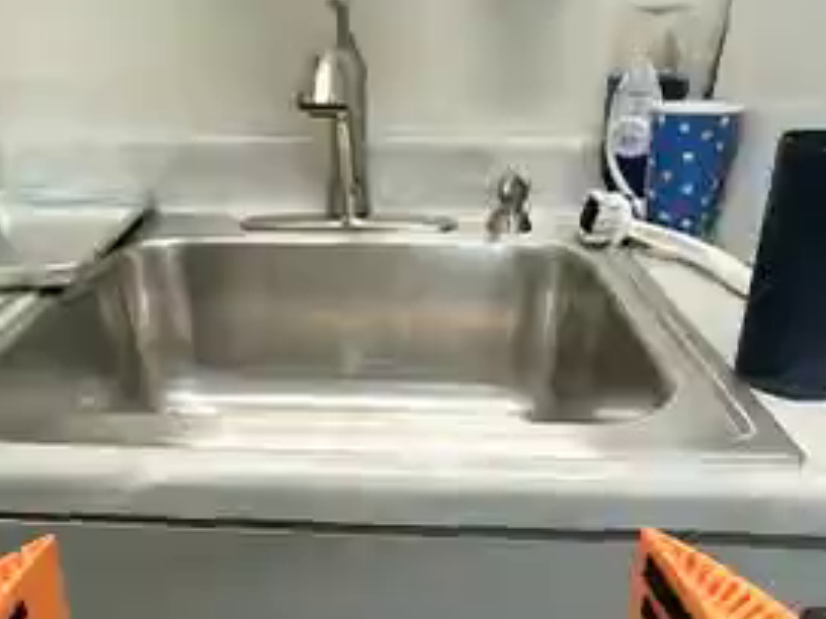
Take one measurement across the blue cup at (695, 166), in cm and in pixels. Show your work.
Physical size: about 8.0 cm
Edges: (648, 161), (726, 170)
Size in pixels = sqrt((726 - 648)^2 + (170 - 161)^2) = 79 px
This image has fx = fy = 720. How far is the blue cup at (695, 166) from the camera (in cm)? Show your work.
Distance = focal length * physical size / size in pixels = 720 * 8.0 / 79 = 72.9 cm
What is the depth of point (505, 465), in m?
0.44
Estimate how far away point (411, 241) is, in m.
0.84
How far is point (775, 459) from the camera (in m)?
0.44
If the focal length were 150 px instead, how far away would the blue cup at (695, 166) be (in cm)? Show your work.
Distance = focal length * physical size / size in pixels = 150 * 8.0 / 79 = 15.2 cm
